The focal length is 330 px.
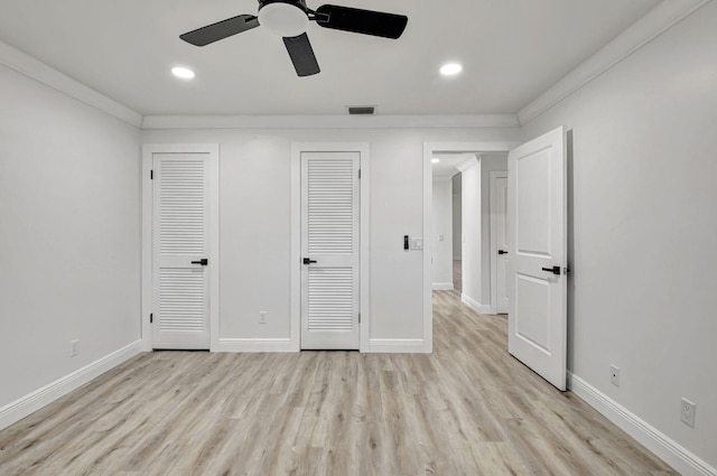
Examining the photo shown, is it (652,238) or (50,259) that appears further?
(50,259)

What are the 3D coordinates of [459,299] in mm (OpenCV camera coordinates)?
(1929, 1172, 6242)

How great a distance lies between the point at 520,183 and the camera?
313 cm

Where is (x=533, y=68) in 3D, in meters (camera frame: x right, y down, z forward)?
(1.32, -1.28, 2.48)

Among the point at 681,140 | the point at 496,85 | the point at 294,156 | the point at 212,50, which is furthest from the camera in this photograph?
the point at 294,156

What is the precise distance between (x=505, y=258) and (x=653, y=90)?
3.41 m

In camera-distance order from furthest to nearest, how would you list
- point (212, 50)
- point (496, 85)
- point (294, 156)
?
point (294, 156) → point (496, 85) → point (212, 50)

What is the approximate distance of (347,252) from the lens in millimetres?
3492

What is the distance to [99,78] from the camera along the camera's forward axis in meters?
2.63

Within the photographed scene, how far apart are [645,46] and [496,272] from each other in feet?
11.8

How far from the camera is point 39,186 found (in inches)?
94.7

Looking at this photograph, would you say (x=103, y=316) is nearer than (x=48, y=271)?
No

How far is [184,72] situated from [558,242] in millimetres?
3214

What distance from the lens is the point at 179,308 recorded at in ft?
11.5

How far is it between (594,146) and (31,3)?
3.58 m

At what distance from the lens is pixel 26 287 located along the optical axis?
2303 millimetres

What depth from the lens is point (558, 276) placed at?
103 inches

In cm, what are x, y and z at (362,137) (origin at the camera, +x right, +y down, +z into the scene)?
(4, -107, 348)

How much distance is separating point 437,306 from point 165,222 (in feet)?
14.0

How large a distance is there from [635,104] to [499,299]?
356 cm

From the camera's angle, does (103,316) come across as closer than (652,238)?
No

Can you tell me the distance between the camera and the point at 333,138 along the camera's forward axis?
3.48 m

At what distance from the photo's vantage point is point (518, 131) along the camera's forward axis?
3.46 meters
